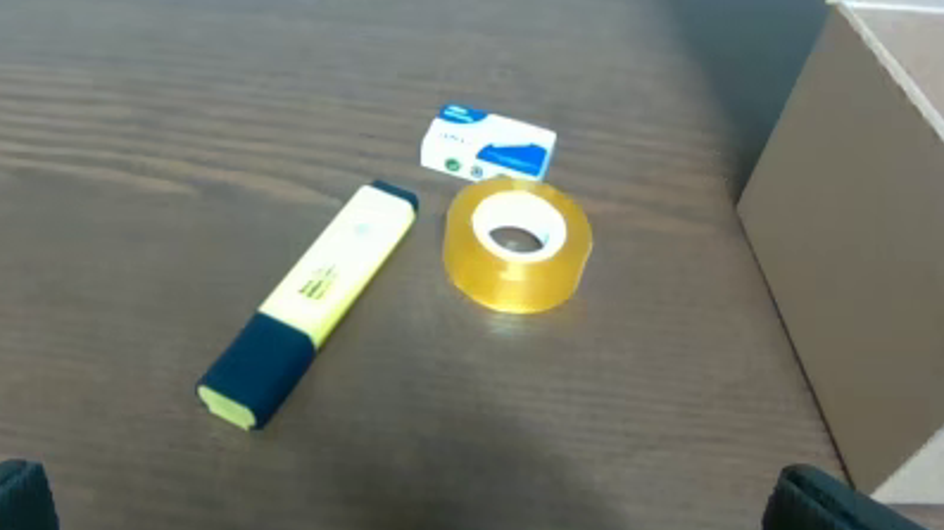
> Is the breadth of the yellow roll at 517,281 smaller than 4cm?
No
